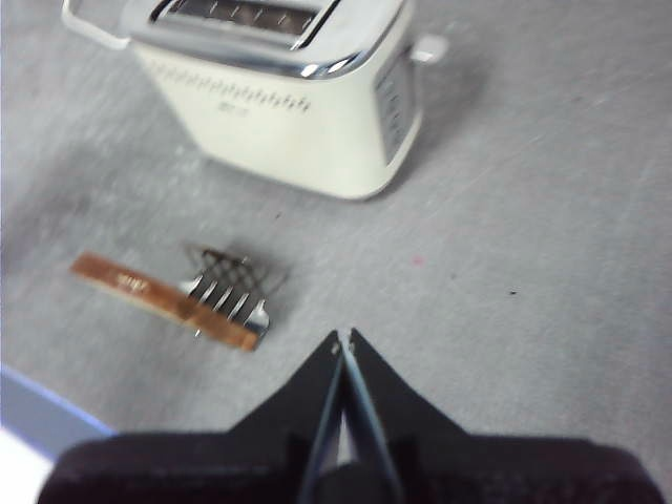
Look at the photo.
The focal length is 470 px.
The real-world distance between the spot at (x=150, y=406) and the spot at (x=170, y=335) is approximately 2.6 inches.
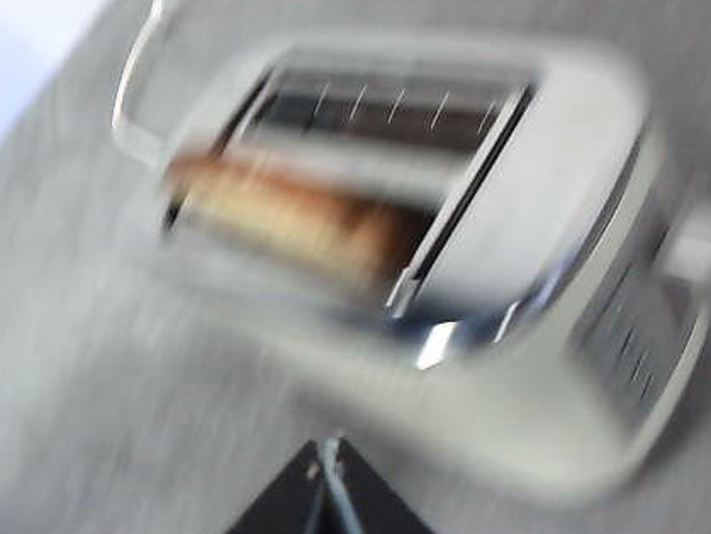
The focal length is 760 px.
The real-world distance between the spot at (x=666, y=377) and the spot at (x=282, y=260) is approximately 7.2 inches.
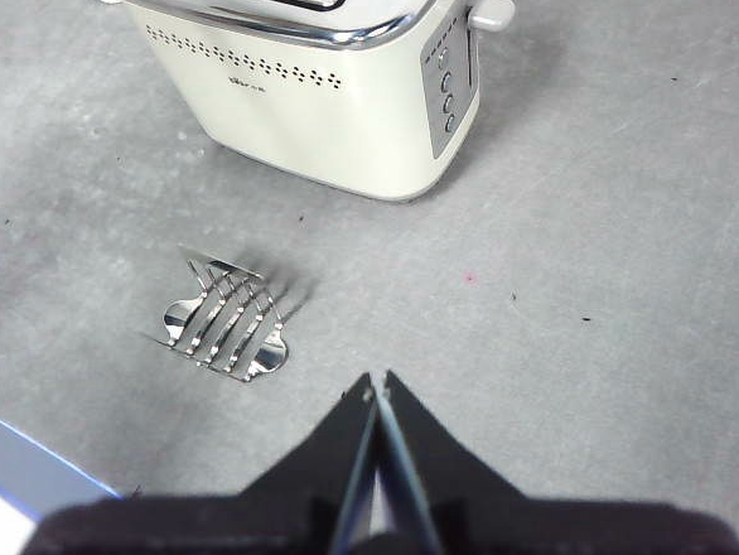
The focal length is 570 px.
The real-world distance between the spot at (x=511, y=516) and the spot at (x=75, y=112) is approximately 26.7 inches.
